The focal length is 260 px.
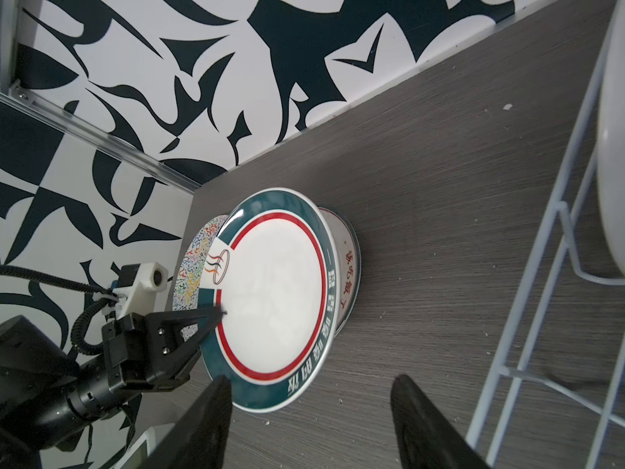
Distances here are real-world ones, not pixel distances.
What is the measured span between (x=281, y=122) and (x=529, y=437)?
0.545 m

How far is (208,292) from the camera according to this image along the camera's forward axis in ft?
1.039

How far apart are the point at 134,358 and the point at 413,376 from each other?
0.273 metres

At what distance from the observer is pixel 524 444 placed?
0.192 metres

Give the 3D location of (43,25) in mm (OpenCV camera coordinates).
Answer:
(-420, -307, 415)

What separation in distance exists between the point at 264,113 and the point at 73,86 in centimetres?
37.4

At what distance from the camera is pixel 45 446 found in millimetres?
257

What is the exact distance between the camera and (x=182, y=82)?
488 millimetres

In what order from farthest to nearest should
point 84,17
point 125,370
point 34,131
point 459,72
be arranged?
point 34,131, point 84,17, point 459,72, point 125,370

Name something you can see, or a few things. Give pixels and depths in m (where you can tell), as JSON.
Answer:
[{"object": "white wire dish rack", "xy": [559, 257]}, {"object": "squiggle plate", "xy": [198, 251], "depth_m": 0.608}]

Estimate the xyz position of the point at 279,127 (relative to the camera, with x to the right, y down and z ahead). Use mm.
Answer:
(-70, -209, 553)

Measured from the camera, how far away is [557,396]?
7.49 inches

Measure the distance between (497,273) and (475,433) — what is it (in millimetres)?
153

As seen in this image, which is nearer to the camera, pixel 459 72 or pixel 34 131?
pixel 459 72

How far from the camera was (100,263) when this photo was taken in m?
0.612

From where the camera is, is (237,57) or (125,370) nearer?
(125,370)

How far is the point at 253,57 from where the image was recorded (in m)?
0.428

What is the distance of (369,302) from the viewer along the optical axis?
0.307m
